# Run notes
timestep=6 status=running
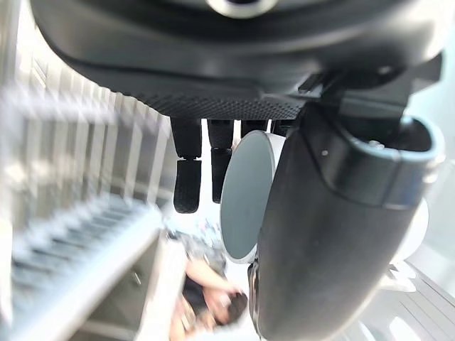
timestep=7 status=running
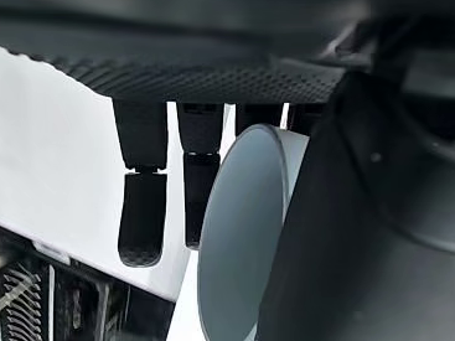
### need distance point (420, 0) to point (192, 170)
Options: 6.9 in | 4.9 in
4.9 in

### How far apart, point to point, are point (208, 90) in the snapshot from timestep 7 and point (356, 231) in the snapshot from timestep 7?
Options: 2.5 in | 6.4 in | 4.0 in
2.5 in

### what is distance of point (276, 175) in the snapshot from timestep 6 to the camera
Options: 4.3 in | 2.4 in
2.4 in

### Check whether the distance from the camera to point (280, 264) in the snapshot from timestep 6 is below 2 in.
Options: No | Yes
No

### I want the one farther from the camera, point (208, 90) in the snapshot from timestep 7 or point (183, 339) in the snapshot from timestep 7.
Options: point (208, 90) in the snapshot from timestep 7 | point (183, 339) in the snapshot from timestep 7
point (183, 339) in the snapshot from timestep 7

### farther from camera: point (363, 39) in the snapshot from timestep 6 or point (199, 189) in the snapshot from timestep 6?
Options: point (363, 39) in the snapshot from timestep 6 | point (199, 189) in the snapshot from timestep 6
point (199, 189) in the snapshot from timestep 6

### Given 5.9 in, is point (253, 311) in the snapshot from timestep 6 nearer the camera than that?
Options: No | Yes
Yes

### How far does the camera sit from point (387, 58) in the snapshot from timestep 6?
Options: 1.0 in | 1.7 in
1.7 in

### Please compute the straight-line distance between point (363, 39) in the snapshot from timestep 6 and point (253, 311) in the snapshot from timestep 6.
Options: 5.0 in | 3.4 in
3.4 in

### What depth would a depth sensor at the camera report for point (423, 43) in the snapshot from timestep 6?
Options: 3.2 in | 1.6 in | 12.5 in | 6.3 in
1.6 in

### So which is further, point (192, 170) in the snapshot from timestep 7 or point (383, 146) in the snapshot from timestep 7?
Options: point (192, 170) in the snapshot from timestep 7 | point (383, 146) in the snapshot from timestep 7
point (192, 170) in the snapshot from timestep 7

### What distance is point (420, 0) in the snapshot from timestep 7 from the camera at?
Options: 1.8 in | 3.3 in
1.8 in

